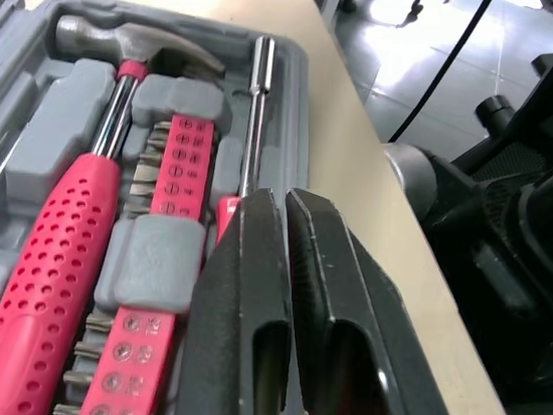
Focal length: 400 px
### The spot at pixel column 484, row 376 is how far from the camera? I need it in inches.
Roughly 5.0 inches.

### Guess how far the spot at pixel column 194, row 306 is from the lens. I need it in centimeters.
Roughly 6.2 centimeters.

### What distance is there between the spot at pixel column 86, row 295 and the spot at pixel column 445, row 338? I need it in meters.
Roughly 0.114 meters.

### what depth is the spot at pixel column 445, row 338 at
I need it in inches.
Roughly 5.2 inches.

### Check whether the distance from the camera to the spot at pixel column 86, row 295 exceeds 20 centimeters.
No.

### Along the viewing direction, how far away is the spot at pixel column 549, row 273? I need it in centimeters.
Roughly 22.7 centimeters.

